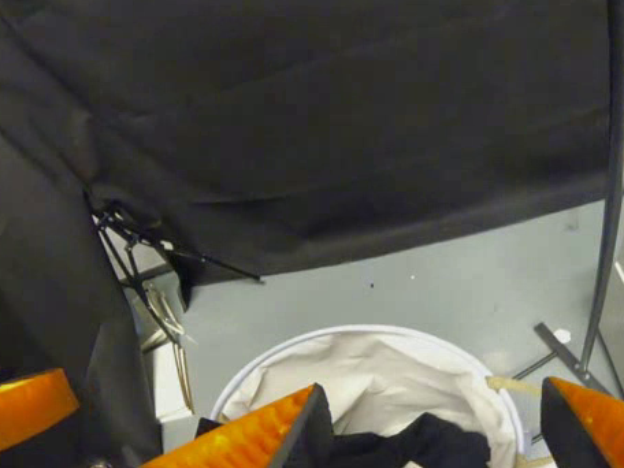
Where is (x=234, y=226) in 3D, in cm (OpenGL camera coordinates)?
(-21.7, 2.0, -120.3)

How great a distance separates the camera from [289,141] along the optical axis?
95.9 centimetres

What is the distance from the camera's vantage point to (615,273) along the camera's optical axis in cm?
61.6

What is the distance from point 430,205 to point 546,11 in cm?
61.6

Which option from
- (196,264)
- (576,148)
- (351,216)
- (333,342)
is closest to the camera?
(333,342)

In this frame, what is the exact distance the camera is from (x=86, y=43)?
75.8cm

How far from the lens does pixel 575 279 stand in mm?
897

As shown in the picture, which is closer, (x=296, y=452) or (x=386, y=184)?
(x=296, y=452)

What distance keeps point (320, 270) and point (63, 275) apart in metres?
0.743

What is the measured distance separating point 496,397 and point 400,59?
2.281ft

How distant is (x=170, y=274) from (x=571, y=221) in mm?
1244

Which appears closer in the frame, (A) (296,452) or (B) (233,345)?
(A) (296,452)

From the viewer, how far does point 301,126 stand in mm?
921

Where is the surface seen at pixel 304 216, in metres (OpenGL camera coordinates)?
(-0.021, 0.050, -1.152)

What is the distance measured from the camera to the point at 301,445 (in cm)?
12.3

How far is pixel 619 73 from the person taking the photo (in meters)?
0.257

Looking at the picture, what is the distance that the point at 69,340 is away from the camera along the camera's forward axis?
1.011m

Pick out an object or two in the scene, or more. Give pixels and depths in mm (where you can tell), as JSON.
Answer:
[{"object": "hamper", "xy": [361, 334], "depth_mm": 566}, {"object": "black curved cable", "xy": [616, 32]}]
